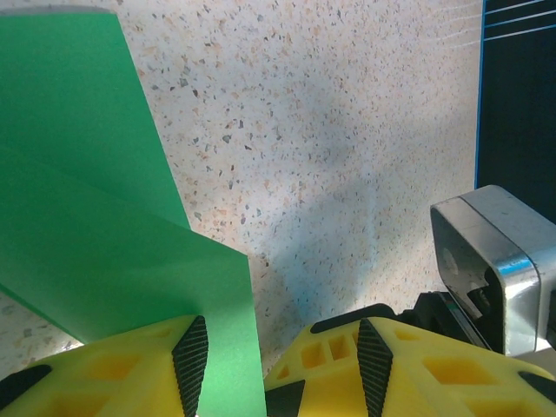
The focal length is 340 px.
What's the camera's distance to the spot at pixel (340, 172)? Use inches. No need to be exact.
Roughly 8 inches.
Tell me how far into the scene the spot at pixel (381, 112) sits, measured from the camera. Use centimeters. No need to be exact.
Roughly 24 centimeters.
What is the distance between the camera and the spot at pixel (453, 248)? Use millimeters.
Roughly 122 millimeters.
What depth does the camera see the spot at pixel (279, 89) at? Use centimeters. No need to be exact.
Roughly 15 centimeters.
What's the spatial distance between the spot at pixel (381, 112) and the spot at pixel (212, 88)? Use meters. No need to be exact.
Roughly 0.15 meters.
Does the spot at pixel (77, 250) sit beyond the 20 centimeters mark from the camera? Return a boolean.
False
